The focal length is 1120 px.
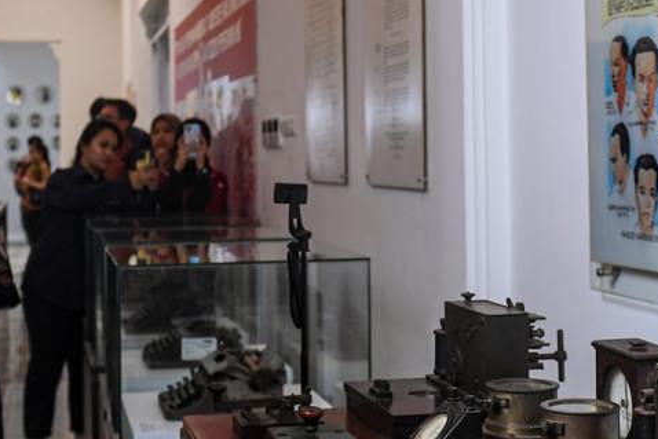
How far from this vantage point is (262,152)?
5.39m

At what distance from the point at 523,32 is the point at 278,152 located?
262 centimetres

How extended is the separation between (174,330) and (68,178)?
7.92 feet

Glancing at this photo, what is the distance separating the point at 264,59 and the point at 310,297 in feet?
8.03

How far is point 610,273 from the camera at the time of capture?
212 cm

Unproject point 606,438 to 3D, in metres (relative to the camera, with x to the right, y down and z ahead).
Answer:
(0.39, 0.31, 1.59)

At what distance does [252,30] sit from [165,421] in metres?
3.02

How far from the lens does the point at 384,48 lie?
10.7ft

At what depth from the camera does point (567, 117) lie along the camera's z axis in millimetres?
2268

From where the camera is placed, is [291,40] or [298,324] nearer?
[298,324]

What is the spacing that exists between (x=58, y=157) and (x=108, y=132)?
39.8ft

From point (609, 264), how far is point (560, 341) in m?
0.27

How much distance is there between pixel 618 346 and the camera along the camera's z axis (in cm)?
175

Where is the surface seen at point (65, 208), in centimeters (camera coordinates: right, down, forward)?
(-118, -5, 495)

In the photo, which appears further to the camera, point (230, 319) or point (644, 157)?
point (230, 319)

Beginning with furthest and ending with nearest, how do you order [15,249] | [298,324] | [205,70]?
[15,249]
[205,70]
[298,324]

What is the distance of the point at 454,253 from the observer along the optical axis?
107 inches

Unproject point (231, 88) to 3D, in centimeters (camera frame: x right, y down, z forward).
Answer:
(-53, -72, 611)

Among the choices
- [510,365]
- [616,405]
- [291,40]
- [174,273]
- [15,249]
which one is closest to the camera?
[616,405]

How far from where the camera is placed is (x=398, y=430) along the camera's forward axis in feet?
6.18

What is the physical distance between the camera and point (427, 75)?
290 cm

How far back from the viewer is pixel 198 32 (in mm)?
7441

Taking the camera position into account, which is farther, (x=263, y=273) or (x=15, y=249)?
(x=15, y=249)
